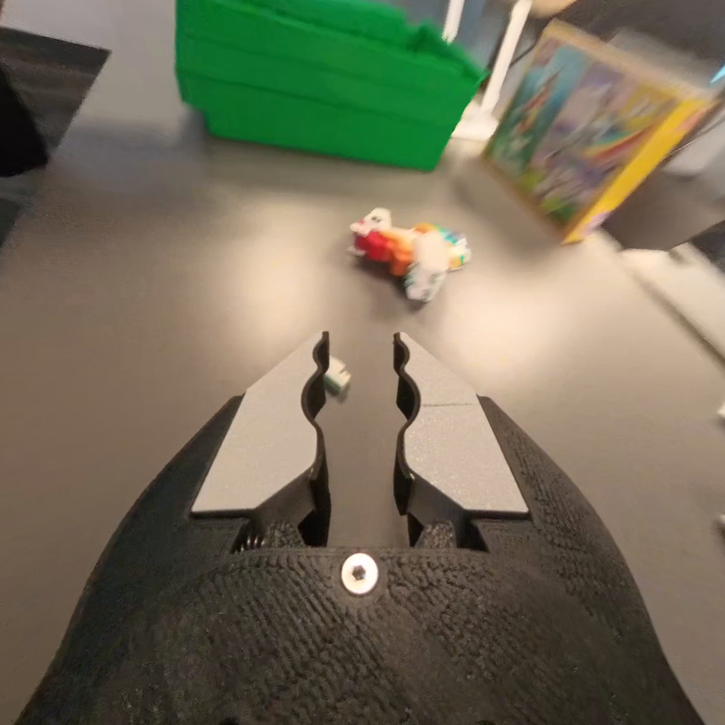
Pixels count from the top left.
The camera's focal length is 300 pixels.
Input: Taking 600 mm as the threshold, is the green bin at (313, 86) beyond it from the camera? Format: JSON
Output: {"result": false}
Input: quick q: the spot at (529, 380) under 600 mm from the cam? Format: JSON
Output: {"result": true}
Input: Estimate the depth separation of the spot at (39, 141) relative to the spot at (273, 445). Report lengths in millimetres. Format: JSON
Output: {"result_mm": 165}
